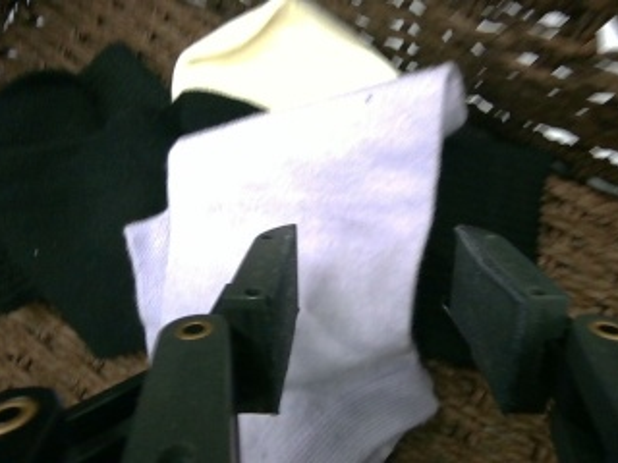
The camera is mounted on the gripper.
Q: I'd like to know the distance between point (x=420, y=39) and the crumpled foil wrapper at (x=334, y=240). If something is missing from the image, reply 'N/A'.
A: N/A
Q: If I'm looking through this camera, how far away is point (x=537, y=43)?
A: 11.3 centimetres
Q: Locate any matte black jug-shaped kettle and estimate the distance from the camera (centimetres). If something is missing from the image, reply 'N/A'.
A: N/A
Q: the depth at the black socks at (x=37, y=253)? If something is missing from the image, reply 'N/A'.
A: 14.6 centimetres
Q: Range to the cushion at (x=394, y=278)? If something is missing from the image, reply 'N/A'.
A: N/A
